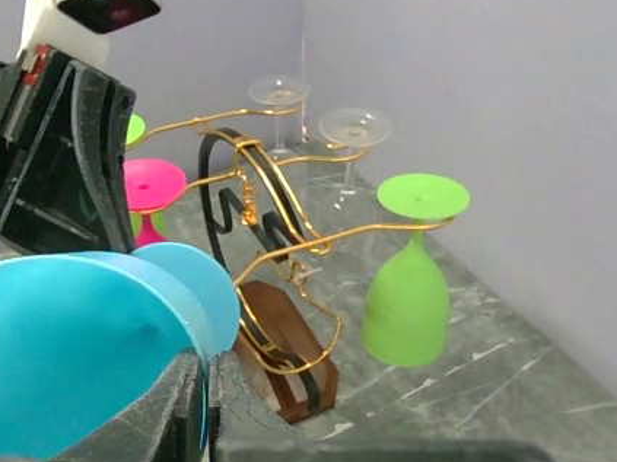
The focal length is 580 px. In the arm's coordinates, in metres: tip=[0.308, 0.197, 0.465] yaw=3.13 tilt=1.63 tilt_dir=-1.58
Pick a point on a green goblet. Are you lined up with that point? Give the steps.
Green goblet: pixel (406, 315)
Spot straight below the gripper: below the image
Error right in the image ≈ 0.140 m
Error up in the image ≈ 0.253 m
Image right, in the arm's axes = (cos(yaw), sin(yaw)) = (cos(3.13), sin(3.13)) = (-1.000, 0.012)
Image up, in the arm's axes = (-sin(yaw), cos(yaw)) = (-0.012, -1.000)
Move = error right × image right + error up × image up = 0.140 × (-1.000, 0.012) + 0.253 × (-0.012, -1.000) = (-0.143, -0.251) m
Goal = tip + move = (0.308, 0.197) + (-0.143, -0.251) = (0.165, -0.054) m
Distance to move = √((-0.143)² + (-0.251)²) = 0.289 m
Lined up (within 0.02 m)? 0.289 ≥ 0.02, so no
